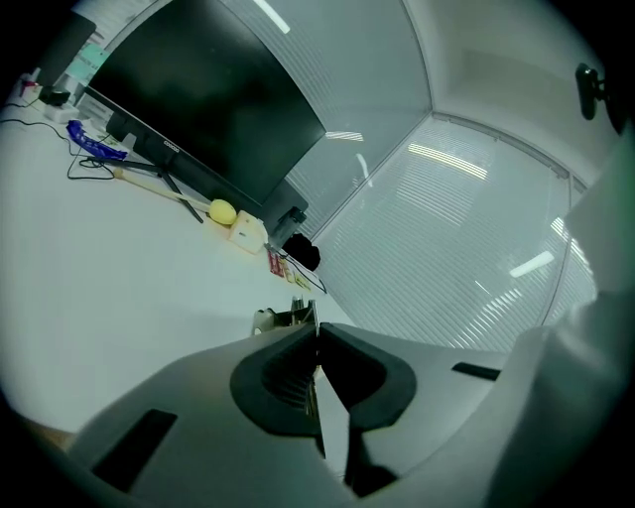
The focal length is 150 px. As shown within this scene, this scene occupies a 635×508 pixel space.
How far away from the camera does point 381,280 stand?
654 mm

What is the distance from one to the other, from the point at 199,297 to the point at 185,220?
0.710ft

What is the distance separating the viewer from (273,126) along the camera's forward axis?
34.1cm

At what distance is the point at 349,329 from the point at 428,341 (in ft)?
2.117

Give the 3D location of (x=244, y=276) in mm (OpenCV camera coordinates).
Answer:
(-160, 56, 315)

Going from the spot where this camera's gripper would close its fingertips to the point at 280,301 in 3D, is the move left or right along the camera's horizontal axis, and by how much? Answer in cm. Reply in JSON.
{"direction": "left", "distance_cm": 9.4}

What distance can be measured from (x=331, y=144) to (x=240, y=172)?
0.486 meters

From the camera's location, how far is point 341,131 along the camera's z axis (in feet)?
2.001

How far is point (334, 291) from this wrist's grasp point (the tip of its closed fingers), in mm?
657

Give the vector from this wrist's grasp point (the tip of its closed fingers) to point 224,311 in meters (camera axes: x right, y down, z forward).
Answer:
(-0.147, 0.037, 0.090)

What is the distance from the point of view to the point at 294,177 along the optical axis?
0.633 m

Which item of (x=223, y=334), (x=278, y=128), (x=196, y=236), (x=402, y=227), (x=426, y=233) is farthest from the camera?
(x=402, y=227)

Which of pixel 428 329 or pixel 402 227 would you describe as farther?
pixel 402 227

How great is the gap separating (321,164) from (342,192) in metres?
0.236

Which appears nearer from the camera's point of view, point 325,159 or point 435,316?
point 435,316

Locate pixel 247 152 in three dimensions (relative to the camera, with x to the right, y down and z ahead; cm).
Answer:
(-18.9, -27.3, 34.7)

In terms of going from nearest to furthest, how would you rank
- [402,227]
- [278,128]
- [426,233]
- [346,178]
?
1. [278,128]
2. [426,233]
3. [402,227]
4. [346,178]

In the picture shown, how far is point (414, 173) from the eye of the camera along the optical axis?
0.745m

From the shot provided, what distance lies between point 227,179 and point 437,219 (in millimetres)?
872

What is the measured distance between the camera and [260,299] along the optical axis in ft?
0.966

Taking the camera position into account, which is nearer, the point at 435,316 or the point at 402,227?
the point at 435,316

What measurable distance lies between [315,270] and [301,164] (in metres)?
0.553

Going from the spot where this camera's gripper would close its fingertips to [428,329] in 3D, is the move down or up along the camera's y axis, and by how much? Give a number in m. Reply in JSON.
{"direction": "down", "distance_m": 0.263}

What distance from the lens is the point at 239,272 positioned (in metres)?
0.313

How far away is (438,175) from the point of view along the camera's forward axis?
66.4 centimetres

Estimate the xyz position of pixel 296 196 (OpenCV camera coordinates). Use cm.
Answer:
(-8.7, -23.9, 62.8)

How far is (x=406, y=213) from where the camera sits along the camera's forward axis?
0.701m
